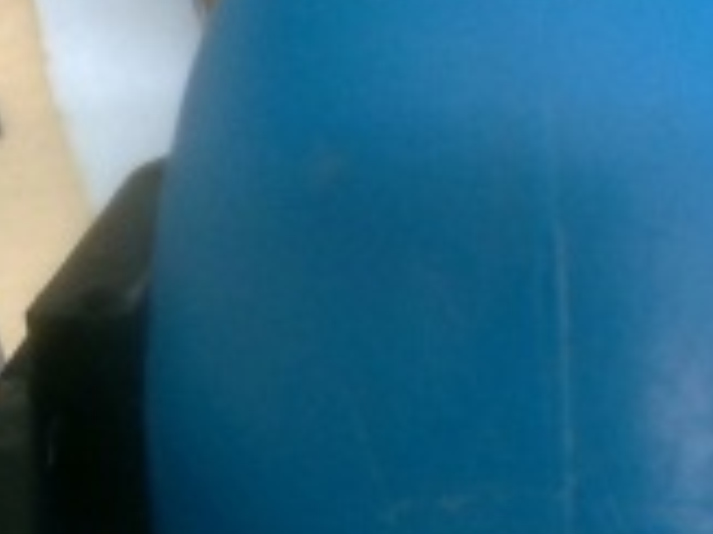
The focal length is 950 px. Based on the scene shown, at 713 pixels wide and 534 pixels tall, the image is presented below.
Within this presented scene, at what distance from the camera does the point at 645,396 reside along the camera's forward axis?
0.200 feet

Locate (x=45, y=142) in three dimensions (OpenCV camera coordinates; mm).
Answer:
(-147, -60, 454)

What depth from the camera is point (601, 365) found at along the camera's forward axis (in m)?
0.06

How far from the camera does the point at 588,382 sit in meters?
0.06

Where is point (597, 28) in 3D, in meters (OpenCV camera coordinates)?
(0.017, -0.017, 0.067)

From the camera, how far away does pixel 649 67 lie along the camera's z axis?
0.215 ft

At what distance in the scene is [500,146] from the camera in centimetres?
6.5

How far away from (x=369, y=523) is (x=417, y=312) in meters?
0.01

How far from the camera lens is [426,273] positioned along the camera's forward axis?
65mm

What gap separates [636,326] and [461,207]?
0.01m

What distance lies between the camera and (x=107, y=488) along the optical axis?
0.270ft

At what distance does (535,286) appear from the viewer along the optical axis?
0.06m

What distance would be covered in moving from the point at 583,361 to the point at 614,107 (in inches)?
0.70

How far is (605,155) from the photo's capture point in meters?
0.06

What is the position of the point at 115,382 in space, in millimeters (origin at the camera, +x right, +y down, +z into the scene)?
(-19, 9, 79)

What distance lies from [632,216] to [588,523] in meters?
0.02

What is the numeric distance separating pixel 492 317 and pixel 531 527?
0.044 ft
